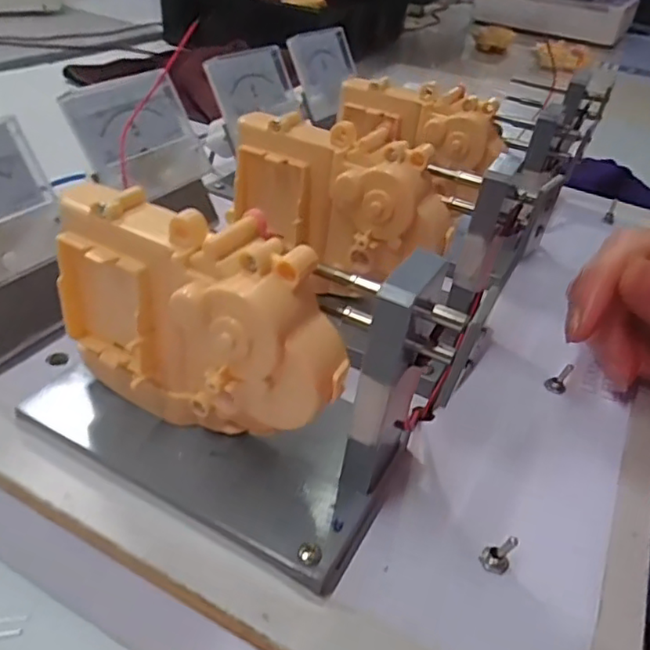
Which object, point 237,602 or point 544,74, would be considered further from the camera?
point 544,74

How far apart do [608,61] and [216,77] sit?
112.8 cm

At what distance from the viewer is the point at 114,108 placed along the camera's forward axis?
280 mm

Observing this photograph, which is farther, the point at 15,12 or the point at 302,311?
the point at 15,12

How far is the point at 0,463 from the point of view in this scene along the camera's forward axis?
0.192 metres

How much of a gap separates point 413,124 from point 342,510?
21.6 cm

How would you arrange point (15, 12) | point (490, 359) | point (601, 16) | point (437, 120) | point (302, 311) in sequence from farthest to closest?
point (601, 16), point (15, 12), point (437, 120), point (490, 359), point (302, 311)

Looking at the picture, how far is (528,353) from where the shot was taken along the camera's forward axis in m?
0.273

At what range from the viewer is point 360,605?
16.7 cm

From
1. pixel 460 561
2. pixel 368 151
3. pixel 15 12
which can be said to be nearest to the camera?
pixel 460 561

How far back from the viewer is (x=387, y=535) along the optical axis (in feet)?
0.613

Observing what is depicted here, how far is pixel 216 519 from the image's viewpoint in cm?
18.1

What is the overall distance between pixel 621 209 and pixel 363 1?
794mm

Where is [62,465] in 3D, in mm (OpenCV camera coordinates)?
(-87, 46, 194)

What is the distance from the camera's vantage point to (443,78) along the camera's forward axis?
3.272 feet

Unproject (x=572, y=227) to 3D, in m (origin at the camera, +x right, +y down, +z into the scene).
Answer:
(0.162, -0.064, 0.395)

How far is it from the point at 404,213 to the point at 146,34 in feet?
3.145

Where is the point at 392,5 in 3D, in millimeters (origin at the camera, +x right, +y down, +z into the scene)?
(119, -563, 1058)

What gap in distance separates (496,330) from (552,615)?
0.463 feet

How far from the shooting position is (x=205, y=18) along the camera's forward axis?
0.941 metres

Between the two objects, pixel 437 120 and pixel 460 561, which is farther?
pixel 437 120

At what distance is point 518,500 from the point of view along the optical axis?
20.6 centimetres

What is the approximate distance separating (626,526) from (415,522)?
2.84 inches
